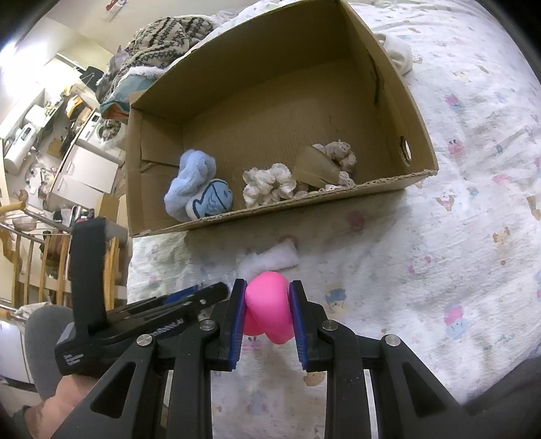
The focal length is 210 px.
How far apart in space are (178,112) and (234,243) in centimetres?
21.4

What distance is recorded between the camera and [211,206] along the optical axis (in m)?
0.220

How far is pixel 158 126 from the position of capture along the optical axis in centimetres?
24.1

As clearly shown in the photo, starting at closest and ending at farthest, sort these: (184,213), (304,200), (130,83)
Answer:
(304,200)
(184,213)
(130,83)

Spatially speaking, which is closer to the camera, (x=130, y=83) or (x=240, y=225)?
(x=240, y=225)

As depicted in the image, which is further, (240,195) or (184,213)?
(240,195)

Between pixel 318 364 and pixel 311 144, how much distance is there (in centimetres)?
20.3

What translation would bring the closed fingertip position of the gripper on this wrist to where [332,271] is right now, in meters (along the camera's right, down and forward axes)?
(0.054, -0.005, 0.042)

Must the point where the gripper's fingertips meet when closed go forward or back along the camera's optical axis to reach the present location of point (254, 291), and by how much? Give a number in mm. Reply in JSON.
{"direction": "back", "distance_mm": 24}

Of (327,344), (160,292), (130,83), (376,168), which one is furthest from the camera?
(130,83)

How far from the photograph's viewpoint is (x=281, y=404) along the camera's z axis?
0.440 feet

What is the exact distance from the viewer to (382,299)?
0.462 ft

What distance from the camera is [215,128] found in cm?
25.8

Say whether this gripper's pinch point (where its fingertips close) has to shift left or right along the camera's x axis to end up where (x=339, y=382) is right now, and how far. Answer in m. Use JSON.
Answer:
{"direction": "right", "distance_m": 0.020}

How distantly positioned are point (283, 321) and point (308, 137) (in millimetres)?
187

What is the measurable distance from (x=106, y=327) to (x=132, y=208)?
0.149m

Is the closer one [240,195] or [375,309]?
[375,309]

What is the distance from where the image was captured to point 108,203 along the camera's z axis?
171.3cm

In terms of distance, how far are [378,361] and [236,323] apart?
61 millimetres

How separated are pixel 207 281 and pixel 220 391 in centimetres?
13.2

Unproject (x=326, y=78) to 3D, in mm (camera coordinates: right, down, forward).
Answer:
(68, -185, 189)

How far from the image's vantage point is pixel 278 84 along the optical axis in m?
0.214

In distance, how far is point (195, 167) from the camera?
7.66 inches

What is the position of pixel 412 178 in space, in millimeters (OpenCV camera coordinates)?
(84, -33, 99)

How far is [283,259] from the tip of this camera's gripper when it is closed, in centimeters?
5.3

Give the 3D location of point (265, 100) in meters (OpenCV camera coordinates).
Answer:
(-0.004, -0.169, 0.224)

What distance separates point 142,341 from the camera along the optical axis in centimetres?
6.4
